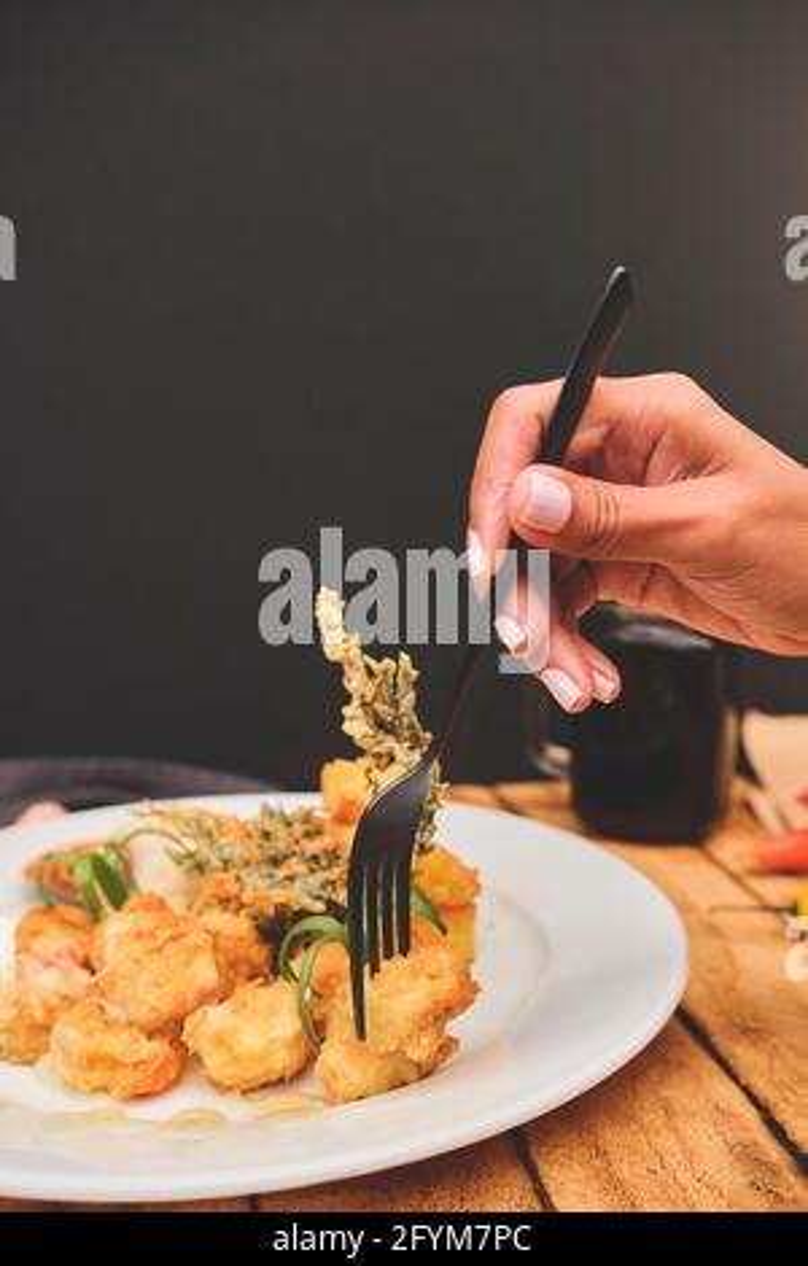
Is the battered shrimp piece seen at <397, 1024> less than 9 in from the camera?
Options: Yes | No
No
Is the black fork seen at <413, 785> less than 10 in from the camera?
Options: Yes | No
No
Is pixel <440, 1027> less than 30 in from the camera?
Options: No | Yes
Yes
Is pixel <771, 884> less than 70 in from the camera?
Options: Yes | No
Yes
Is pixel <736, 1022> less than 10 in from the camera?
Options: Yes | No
No
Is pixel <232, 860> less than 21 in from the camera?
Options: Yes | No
No
